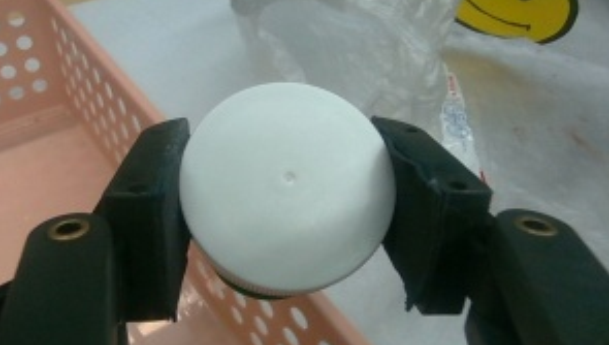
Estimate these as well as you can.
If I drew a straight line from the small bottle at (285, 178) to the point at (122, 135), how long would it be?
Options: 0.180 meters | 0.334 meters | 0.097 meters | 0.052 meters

0.180 meters

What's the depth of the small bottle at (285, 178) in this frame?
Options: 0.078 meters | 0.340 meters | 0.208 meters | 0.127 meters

0.078 meters

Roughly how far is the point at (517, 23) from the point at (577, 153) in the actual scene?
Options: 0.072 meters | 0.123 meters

0.123 meters

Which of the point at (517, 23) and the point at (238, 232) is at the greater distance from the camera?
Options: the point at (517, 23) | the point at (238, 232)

the point at (517, 23)

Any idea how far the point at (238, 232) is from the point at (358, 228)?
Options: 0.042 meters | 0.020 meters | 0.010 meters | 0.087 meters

0.020 meters

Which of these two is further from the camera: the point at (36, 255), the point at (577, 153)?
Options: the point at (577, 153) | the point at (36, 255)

the point at (577, 153)

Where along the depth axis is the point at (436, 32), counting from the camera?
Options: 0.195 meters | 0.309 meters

0.195 meters

